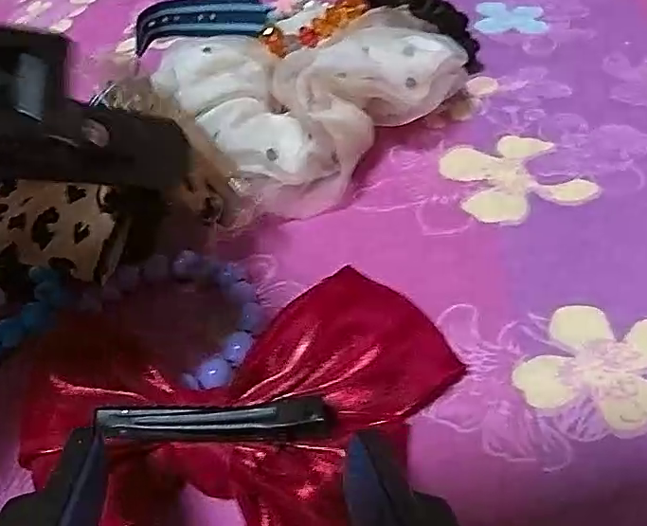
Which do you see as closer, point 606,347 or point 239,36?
point 606,347

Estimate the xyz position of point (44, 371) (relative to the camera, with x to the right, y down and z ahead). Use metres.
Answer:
(-0.074, 0.029, 0.141)

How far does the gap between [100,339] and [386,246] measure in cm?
8.6

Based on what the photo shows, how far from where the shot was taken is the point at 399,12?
0.664 ft

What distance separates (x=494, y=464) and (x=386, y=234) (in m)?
0.078

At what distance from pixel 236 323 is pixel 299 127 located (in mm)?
69

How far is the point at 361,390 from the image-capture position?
0.426ft

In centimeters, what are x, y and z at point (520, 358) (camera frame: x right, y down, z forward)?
(5.0, 2.3, 14.0)

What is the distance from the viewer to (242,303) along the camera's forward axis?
0.170 m

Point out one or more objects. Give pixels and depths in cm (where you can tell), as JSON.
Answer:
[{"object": "white ruffled scrunchie", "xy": [306, 99], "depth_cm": 17.7}, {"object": "leopard-print bow", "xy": [50, 213], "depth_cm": 15.1}, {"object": "pale purple bead bracelet", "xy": [202, 280]}, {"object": "blue striped band", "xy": [202, 14]}, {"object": "shiny red bow", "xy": [287, 384], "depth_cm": 13.2}]

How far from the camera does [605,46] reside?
22.0 cm

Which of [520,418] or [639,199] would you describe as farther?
[639,199]

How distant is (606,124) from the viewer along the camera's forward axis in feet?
0.617

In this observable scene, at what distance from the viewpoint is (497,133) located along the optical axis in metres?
0.196

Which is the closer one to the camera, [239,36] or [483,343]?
[483,343]

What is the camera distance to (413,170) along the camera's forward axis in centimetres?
19.2

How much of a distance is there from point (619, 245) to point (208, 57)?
6.25 inches

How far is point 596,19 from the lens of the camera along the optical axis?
236 mm
